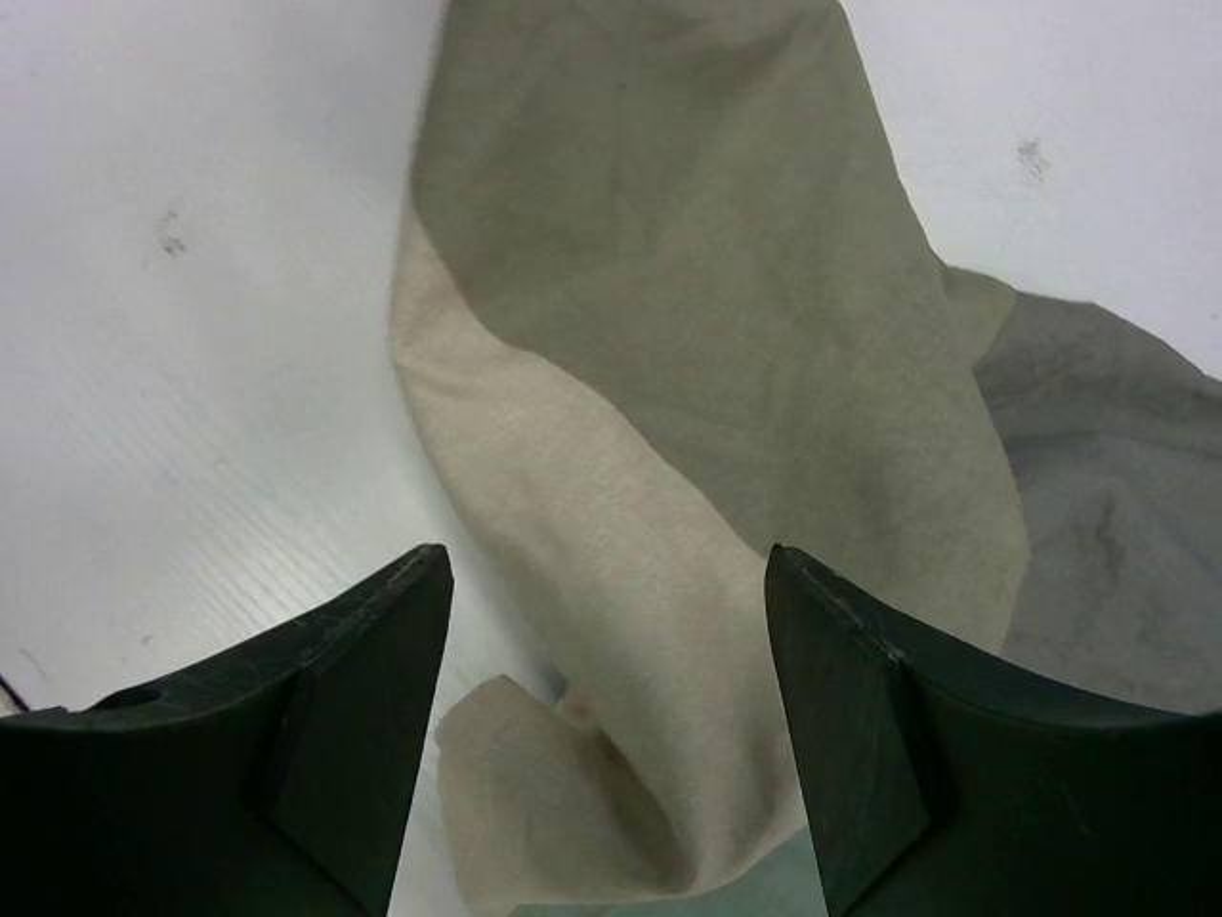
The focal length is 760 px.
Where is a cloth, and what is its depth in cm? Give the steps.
Pixel: (690, 344)
Opposite edges: (434, 462), (984, 406)
Span in pixels = sqrt((984 - 434)^2 + (462 - 406)^2) = 553 px
Real span: about 19.8 cm
Distance from the camera = focal length * real span / span in pixels = 760 * 19.8 / 553 = 27.2 cm
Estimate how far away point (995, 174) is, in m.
0.317
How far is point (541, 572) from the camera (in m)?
0.254
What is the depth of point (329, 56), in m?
0.288
